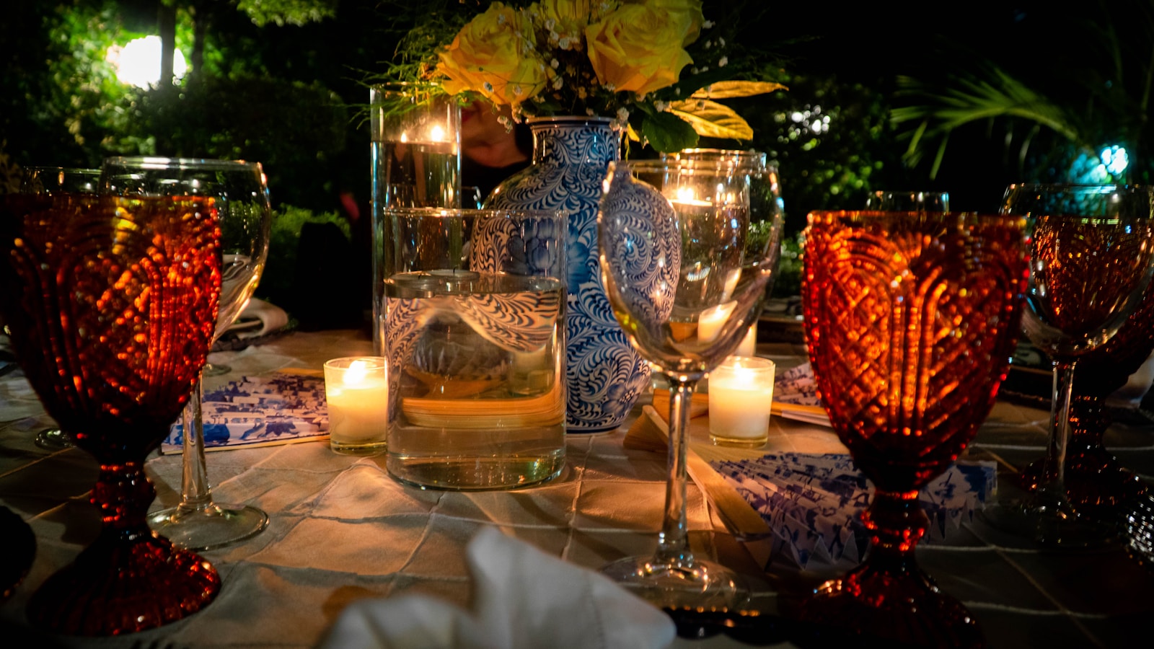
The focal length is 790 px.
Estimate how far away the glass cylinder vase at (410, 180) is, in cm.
104.8
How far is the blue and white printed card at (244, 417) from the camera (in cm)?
87.9
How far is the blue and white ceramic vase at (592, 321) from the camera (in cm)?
88.1
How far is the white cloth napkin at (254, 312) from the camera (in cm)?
142.5
